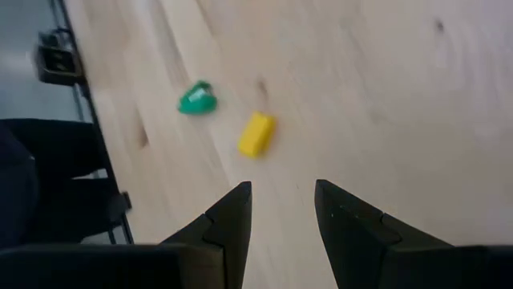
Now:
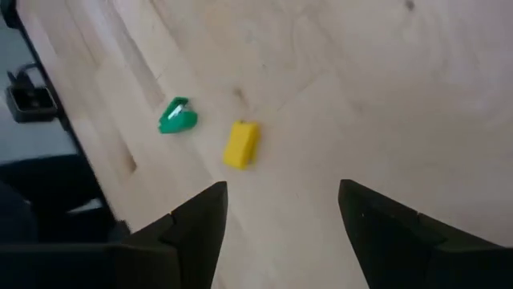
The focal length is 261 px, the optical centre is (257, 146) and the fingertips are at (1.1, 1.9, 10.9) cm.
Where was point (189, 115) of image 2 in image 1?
[210, 99]
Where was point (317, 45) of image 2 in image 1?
[345, 53]
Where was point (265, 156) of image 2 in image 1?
[277, 149]
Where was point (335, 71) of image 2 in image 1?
[359, 80]
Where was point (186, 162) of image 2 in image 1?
[198, 144]
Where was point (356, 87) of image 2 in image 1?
[376, 97]
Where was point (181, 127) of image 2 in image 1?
[200, 110]
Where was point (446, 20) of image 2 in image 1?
[473, 46]
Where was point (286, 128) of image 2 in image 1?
[302, 126]
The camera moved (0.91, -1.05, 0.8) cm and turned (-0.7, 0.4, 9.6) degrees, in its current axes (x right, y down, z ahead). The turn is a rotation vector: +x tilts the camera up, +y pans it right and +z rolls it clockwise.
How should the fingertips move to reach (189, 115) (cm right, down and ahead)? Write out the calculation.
Match in image 1: (210, 99)
Lens distortion: small
Corrected for the turn = (210, 99) rotated by (0.7, -0.4, -9.6) degrees = (201, 104)
Disparity in x = 201 − 189 = 12 px
Pixels from centre = 201 − 257 = -56 px
Depth = (focal length × move right − pixels from centre × move ahead) ÷ disparity = (261 × 0.91 − (-56) × 0.8) ÷ 12 = (237.51 − (-44.8)) ÷ 12 = 282.31 ÷ 12 = 23.5 cm
Right of the camera = (x − centre x) × depth ÷ focal length = (189 − 257) × 23.5 ÷ 261 = -6.1 cm
Down from the camera = (y − centre y) × depth ÷ focal length = (115 − 146) × 23.5 ÷ 261 = -2.8 cm
From the fingertips = (right, down, depth) − fingertips = (-6.1, -2.8, 23.5) − (1.1, 1.9, 10.9) = (-7.2, -4.7, 12.6) cm
Between the fingers? no
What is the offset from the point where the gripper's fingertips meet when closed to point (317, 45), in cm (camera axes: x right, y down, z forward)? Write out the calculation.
Match in image 1: (345, 53)
Lens distortion: small
Corrected for the turn = (345, 53) rotated by (0.7, -0.4, -9.6) degrees = (326, 36)
Disparity in x = 326 − 317 = 9 px, too small to triangulate
Depth ≈ 18.1 cm
Right of the camera = (x − centre x) × depth ÷ focal length = (317 − 257) × 18.1 ÷ 261 = 4.2 cm
Down from the camera = (y − centre y) × depth ÷ focal length = (45 − 146) × 18.1 ÷ 261 = -7.0 cm
From the fingertips = (right, down, depth) − fingertips = (4.2, -7.0, 18.1) − (1.1, 1.9, 10.9) = (3.1, -8.9, 7.2) cm
Between the fingers? no
